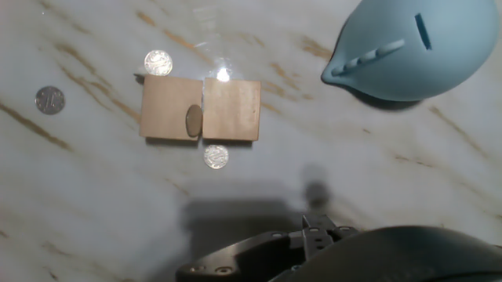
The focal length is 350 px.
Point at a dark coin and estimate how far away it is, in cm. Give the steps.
Position in the image: (193, 121)
Edge pixels: (194, 105), (194, 136)
Size in pixels = 136 - 105 = 31 px
Real size: about 2.5 cm
Distance = focal length * real size / size in pixels = 350 * 2.5 / 31 = 28.2 cm
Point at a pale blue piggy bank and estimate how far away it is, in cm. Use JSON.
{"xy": [408, 47], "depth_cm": 26.9}
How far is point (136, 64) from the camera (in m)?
0.330
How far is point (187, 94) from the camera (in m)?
0.289
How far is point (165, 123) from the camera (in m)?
0.286
